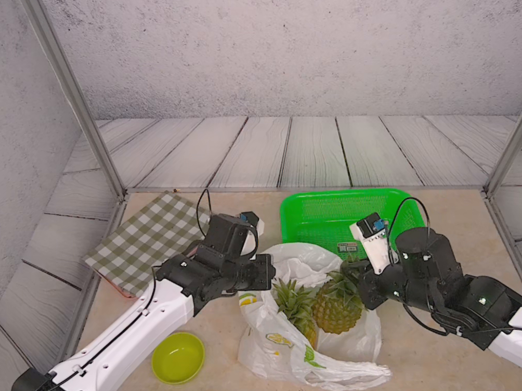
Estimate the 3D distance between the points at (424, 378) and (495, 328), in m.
0.452
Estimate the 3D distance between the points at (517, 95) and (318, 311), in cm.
78.4
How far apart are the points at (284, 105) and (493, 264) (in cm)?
70.9
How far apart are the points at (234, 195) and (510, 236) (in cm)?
84.6
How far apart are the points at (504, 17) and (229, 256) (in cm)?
82.0
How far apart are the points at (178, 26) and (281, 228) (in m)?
0.535
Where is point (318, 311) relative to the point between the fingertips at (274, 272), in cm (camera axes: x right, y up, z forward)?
8.8, -7.6, -2.1
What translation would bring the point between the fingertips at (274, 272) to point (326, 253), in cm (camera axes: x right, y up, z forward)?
11.4, 3.2, 6.6
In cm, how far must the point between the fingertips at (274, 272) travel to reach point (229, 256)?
19.6
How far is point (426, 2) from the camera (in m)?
0.862
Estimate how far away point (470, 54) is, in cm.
95.0
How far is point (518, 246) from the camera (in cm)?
114.4
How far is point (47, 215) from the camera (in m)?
0.900
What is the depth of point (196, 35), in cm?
91.3
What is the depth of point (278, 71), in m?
0.985
